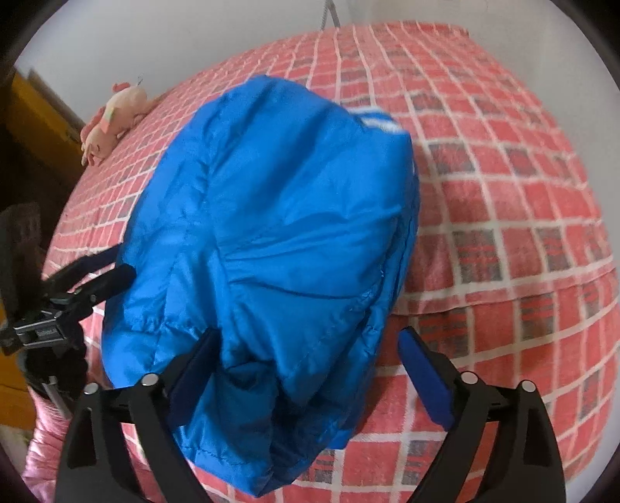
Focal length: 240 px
Checking: how far is the surface at (200, 366) from my camera right now?
[A] 583 millimetres
[B] 82 millimetres
[C] 158 millimetres
[D] 303 millimetres
[B] 82 millimetres
Checking: how far is the surface at (347, 405) from my camera right now?
[A] 48 millimetres
[B] 93 millimetres
[C] 182 millimetres
[B] 93 millimetres
Checking: how far is the surface at (279, 208) from my camera right now?
[A] 246 millimetres
[B] 118 millimetres
[C] 516 millimetres
[B] 118 millimetres
Checking: how far is the surface at (303, 126) from my camera right now?
[A] 117 millimetres
[B] 254 millimetres
[A] 117 millimetres
Checking: how far is the surface at (419, 242) from my camera right now?
[A] 168 millimetres
[B] 93 millimetres
[A] 168 millimetres
